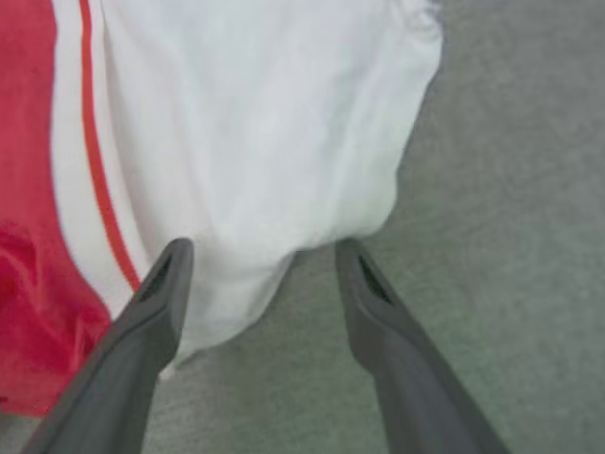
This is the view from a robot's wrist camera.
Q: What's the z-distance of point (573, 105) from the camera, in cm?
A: Estimated at 12.9 cm.
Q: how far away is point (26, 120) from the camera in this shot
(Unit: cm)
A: It's 13.5 cm away.
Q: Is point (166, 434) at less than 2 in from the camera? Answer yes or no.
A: no
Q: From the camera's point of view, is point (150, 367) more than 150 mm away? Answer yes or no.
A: no
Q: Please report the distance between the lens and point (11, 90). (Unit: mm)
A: Approximately 139 mm.
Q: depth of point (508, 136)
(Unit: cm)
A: The camera is 12.8 cm from point (508, 136).
